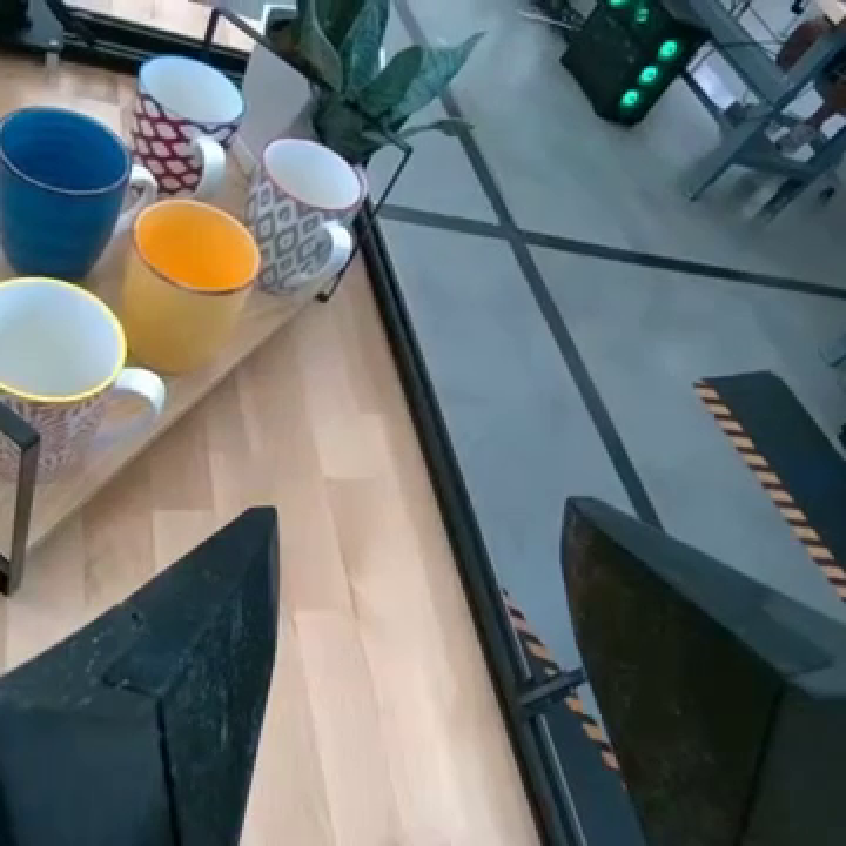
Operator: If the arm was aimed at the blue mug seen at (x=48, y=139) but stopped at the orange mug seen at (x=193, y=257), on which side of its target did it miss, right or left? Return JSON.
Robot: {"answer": "right"}
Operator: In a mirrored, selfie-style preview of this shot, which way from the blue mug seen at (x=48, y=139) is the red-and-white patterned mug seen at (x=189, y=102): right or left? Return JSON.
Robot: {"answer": "left"}
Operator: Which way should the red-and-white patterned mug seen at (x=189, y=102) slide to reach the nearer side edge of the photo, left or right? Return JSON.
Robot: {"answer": "left"}
